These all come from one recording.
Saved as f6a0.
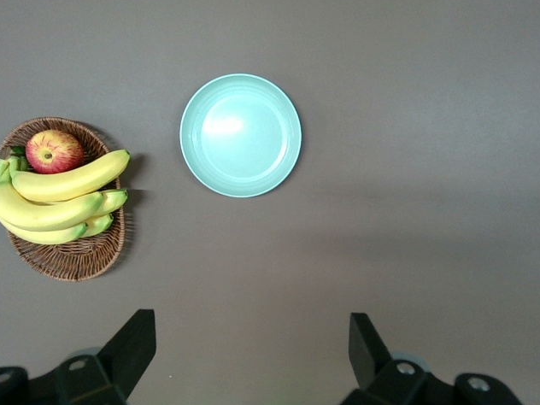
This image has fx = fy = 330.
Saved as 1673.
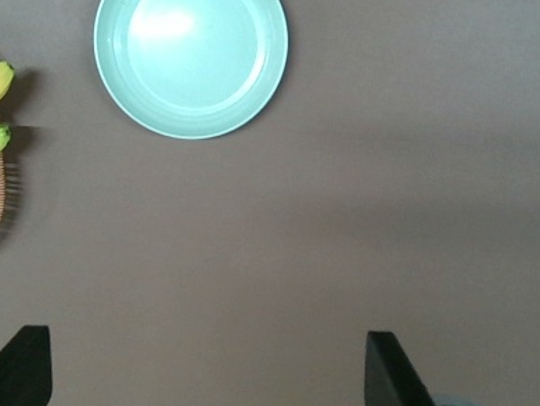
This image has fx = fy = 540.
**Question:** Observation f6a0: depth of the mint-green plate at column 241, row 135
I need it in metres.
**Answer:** 0.561

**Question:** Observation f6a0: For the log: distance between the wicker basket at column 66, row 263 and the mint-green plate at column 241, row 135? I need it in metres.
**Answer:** 0.388

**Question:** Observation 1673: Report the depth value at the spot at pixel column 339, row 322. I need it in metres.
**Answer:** 0.649

